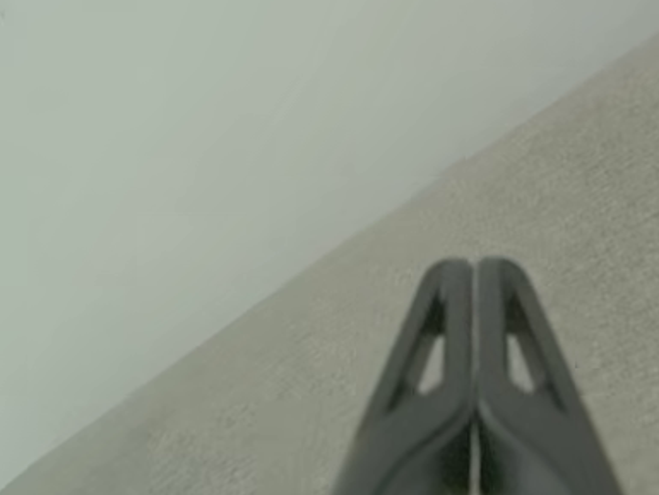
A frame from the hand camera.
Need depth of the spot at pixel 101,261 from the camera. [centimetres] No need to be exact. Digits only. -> 83
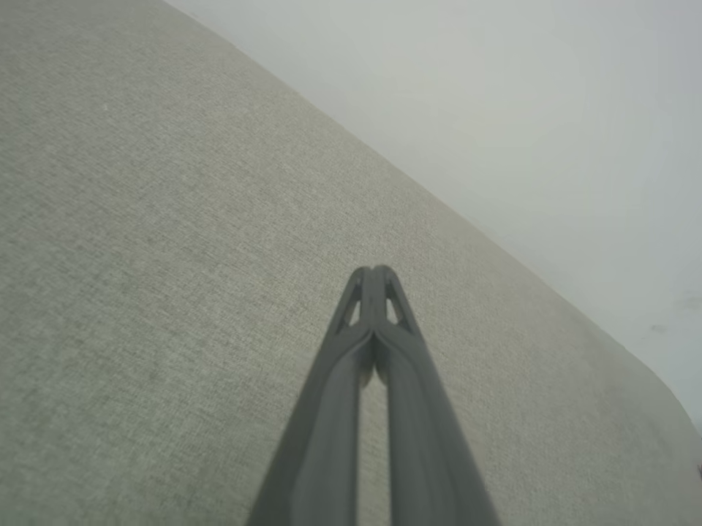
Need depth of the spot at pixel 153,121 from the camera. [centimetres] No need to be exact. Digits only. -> 25
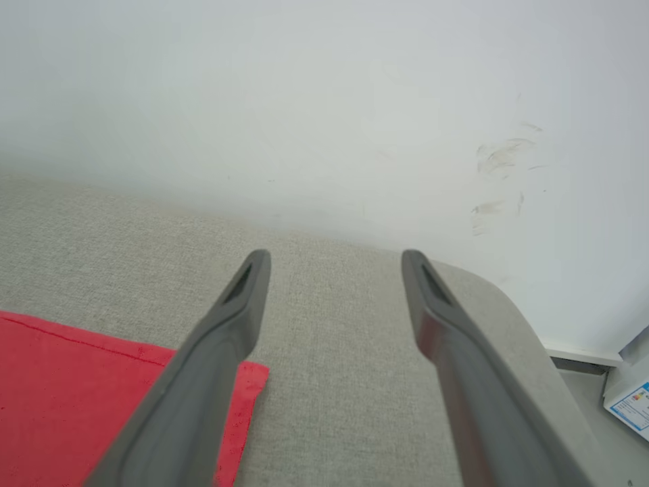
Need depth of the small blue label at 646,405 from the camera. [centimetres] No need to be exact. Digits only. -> 65
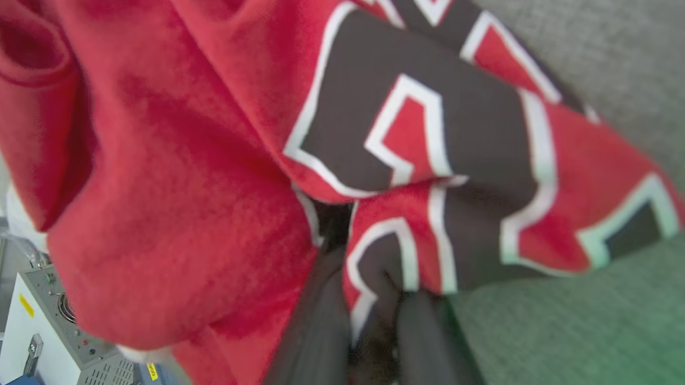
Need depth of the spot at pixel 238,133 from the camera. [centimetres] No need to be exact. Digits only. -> 9
